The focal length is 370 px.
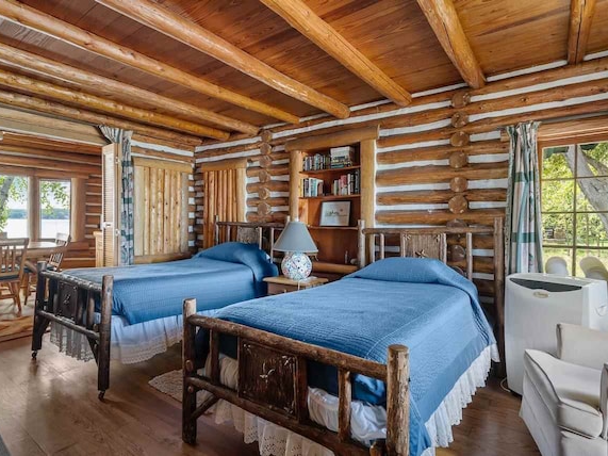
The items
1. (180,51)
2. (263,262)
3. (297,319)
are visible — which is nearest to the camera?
(297,319)

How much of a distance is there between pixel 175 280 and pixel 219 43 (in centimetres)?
210

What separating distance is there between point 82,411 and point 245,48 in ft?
9.50

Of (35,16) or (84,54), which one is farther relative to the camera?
(84,54)

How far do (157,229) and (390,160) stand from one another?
3.48m

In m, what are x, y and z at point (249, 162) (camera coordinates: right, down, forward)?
(-0.79, -0.94, 5.34)

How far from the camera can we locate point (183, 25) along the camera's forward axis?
237cm

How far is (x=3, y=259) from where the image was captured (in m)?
4.97

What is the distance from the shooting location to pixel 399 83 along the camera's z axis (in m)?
3.68

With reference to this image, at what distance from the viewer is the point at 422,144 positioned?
392 centimetres

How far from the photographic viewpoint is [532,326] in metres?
2.78

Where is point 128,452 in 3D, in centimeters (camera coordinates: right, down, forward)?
(-101, 129, 212)

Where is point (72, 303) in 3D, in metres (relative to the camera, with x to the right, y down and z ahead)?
(-2.02, 0.66, 3.19)

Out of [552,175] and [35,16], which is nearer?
[35,16]

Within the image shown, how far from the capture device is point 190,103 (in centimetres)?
428

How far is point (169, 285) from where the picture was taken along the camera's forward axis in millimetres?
3408

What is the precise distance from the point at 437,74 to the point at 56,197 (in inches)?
318

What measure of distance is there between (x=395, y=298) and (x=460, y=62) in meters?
1.88

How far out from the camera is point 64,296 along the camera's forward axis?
3.29m

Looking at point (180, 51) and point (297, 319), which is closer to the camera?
point (297, 319)

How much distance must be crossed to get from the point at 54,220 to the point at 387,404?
880 centimetres

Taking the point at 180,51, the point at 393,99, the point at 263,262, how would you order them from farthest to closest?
the point at 263,262, the point at 393,99, the point at 180,51

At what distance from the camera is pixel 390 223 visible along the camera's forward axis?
13.4 feet
